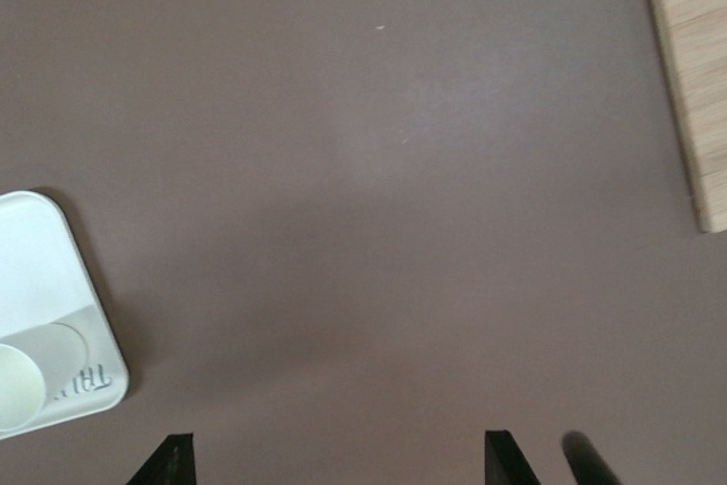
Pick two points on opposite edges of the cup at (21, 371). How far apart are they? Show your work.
True span ~ 7.1 cm
Edge pixels: (10, 334), (35, 416)
Span in pixels = sqrt((35 - 10)**2 + (416 - 334)**2) = 86 px
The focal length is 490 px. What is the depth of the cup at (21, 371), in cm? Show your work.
Distance from the camera = focal length * true span / span in pixels = 490 * 7.1 / 86 = 40.5 cm
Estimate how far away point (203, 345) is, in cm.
47.9
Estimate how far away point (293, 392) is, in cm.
48.9
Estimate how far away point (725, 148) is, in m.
0.434
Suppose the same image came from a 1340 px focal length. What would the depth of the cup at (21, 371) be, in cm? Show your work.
Distance from the camera = focal length * true span / span in pixels = 1340 * 7.1 / 86 = 110.6 cm
